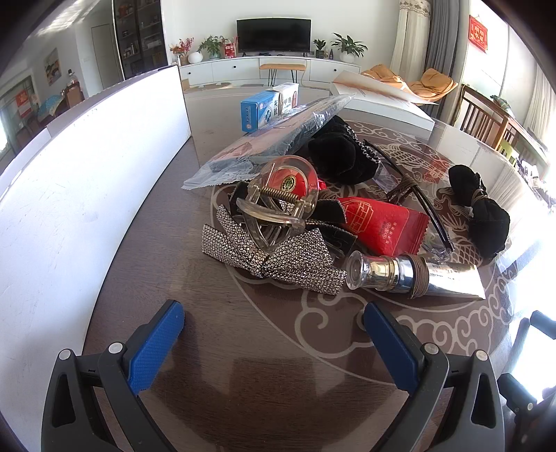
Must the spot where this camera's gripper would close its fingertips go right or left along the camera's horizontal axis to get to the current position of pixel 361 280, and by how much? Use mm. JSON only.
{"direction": "right", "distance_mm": 46}

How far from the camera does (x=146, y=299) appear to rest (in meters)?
0.116

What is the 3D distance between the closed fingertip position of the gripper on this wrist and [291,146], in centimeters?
10.5

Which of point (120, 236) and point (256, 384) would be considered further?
point (120, 236)

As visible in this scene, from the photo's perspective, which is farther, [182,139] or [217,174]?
[182,139]

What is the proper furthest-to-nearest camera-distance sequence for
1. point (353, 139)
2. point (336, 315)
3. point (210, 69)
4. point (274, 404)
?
point (210, 69), point (353, 139), point (336, 315), point (274, 404)

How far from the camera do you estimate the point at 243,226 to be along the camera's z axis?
0.384 feet

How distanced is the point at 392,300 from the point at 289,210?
86 mm

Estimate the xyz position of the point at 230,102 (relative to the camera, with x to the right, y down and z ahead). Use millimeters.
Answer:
(-74, -248, 319)

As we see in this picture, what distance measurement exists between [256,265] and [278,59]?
271.3 cm

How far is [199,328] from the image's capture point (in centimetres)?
10.8

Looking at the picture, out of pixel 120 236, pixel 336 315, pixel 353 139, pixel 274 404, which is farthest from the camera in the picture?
pixel 353 139

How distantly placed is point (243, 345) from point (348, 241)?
0.084m

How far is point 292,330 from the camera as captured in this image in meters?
0.108

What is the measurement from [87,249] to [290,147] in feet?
0.523

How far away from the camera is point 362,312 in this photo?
0.113 meters

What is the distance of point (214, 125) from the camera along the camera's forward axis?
257 mm

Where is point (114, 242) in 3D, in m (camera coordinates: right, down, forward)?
(-0.122, 0.001, 0.133)

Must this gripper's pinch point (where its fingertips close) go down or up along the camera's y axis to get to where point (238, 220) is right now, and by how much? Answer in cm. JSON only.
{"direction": "up", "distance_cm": 4.6}

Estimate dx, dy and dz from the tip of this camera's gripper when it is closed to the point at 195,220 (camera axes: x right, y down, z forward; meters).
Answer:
(-0.058, -0.051, 0.024)

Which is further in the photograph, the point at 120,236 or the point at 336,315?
the point at 120,236

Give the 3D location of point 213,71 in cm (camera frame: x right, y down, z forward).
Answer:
(-71.8, -209.1, 194.6)

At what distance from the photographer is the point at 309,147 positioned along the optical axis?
0.157 metres

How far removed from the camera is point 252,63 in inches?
73.60

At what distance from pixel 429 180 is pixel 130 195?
30.6cm

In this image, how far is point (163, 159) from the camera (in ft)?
0.625

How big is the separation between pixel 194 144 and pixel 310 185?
18.9 cm
